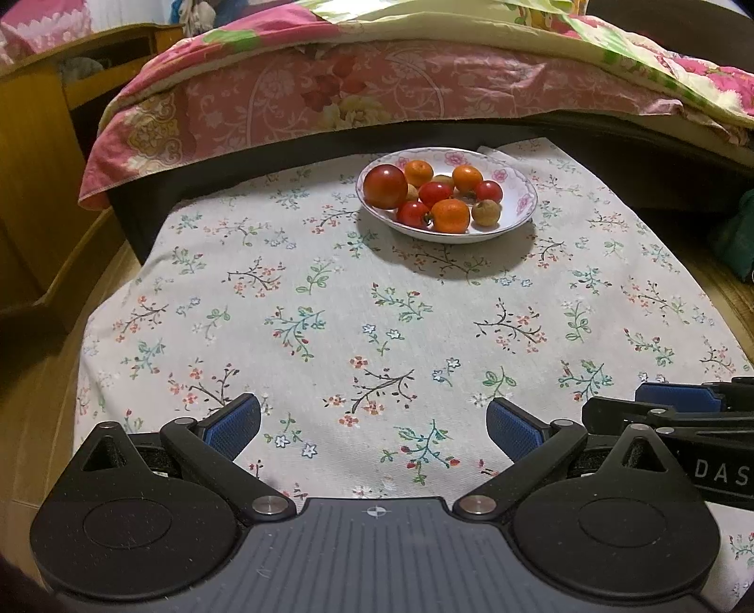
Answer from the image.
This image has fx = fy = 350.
nearer to lens (the floral tablecloth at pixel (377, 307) / the pink floral quilt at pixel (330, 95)): The floral tablecloth.
the large red fruit grasp width: 4.1 cm.
the large red fruit distance from viewpoint: 29.6 cm.
the white flowered dish depth estimate: 33.5 cm.
